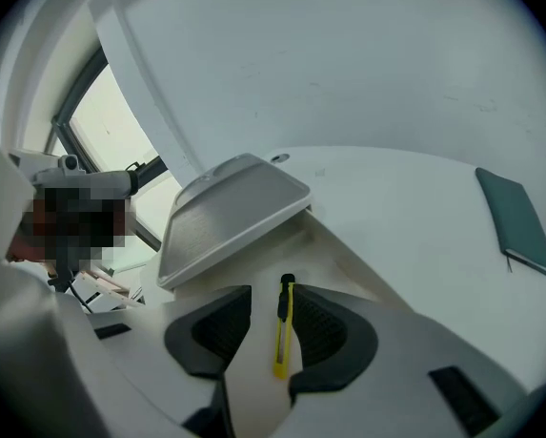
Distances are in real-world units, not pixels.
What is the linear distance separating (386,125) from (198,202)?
2.617 feet

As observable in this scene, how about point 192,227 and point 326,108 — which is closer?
point 192,227

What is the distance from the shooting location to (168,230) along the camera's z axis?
19.0 centimetres

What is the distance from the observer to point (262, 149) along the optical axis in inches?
21.28

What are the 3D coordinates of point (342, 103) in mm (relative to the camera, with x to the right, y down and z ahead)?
(269, -447, 432)

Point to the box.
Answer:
(344, 256)

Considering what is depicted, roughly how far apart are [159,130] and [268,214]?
1.882 ft

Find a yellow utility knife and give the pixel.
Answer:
(282, 340)

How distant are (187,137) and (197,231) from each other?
506mm

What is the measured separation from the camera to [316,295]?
0.283 feet

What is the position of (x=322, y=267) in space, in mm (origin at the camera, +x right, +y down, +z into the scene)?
(59, 58, 163)

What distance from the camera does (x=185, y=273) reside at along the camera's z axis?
5.02 inches

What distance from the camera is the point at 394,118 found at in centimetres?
45.1

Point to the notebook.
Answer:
[515, 219]

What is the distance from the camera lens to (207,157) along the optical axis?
0.53 metres

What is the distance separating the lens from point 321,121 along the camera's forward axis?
48.2 cm

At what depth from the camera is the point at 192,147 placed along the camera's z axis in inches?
19.48

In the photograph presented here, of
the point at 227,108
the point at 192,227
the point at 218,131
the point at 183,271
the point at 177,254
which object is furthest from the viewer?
the point at 218,131

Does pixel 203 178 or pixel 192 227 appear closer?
pixel 192 227

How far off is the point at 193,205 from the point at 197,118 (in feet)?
1.42
